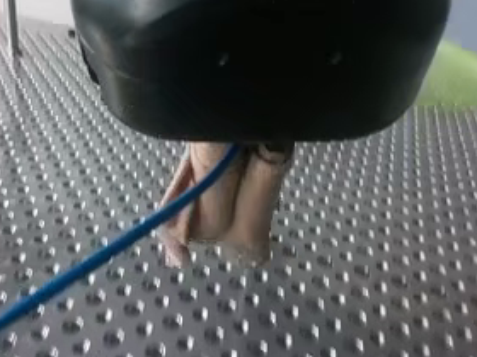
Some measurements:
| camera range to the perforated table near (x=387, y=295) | 11 inches |
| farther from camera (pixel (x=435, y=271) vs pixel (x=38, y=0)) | pixel (x=38, y=0) |
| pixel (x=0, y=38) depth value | 24 inches |
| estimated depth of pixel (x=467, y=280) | 12 inches |
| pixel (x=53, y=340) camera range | 9 inches |
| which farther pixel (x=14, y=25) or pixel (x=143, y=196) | pixel (x=14, y=25) |
